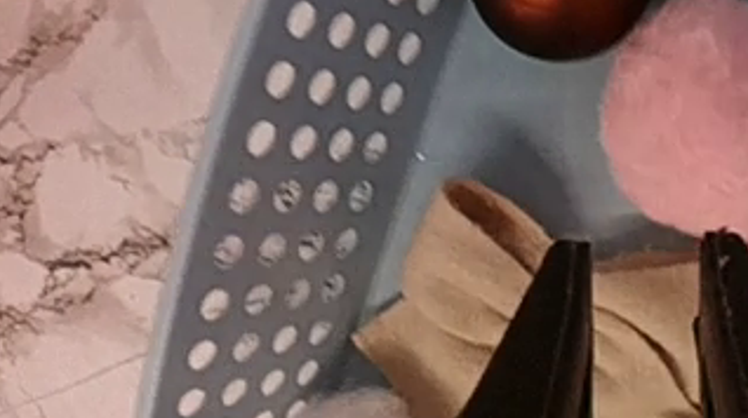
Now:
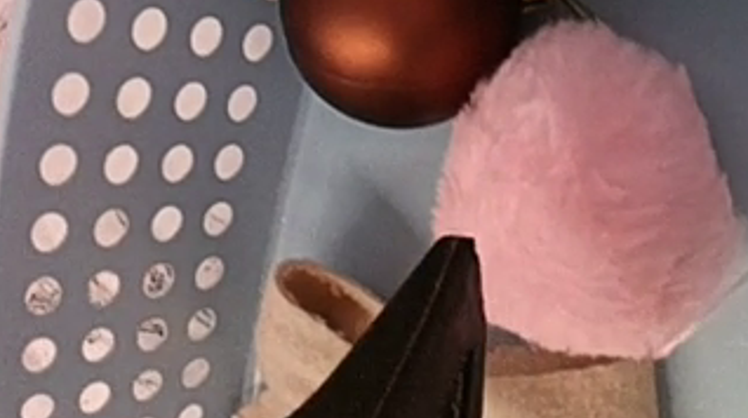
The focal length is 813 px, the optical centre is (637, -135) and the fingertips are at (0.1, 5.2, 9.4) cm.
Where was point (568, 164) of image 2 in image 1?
[722, 73]
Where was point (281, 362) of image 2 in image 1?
[430, 269]
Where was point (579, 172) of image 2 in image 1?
[729, 79]
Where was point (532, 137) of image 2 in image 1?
[695, 55]
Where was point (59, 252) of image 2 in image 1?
[264, 159]
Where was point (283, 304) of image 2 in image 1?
[448, 211]
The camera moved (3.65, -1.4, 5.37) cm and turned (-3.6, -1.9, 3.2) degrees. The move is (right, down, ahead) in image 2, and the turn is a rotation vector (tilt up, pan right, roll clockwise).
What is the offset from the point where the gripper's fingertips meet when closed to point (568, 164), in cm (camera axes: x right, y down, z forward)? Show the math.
Match in image 1: (722, 73)
Lens distortion: significant, but it mostly cancels in the depth
With the camera's turn undone = (722, 73) rotated by (3.6, 1.9, -3.2) degrees = (758, 14)
Parallax in x = 758 - 568 = 190 px
Pixels from centre = 758 - 637 = 121 px
Depth = (focal length * move right - pixels from centre * move ahead) / parallax = (813 * 3.65 - 121 * 5.37) / 190 = (2967.45 - 649.77) / 190 = 2317.68 / 190 = 12.2 cm
Right of the camera ~ -1.1 cm
Down from the camera ~ 4.7 cm
From the fingertips = (right, down, depth) - fingertips = (-1.1, 4.7, 12.2) - (0.1, 5.2, 9.4) = (-1.2, -0.5, 2.8) cm
Between the fingers? no
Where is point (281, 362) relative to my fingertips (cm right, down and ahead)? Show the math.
Match in image 1: (430, 269)
Lens distortion: too large to triangulate
Depth ~ 14.1 cm
Right of the camera ~ -7.7 cm
Down from the camera ~ 10.7 cm
From the fingertips = (right, down, depth) - fingertips = (-7.7, 10.7, 14.1) - (0.1, 5.2, 9.4) = (-7.8, 5.5, 4.7) cm
Between the fingers? no
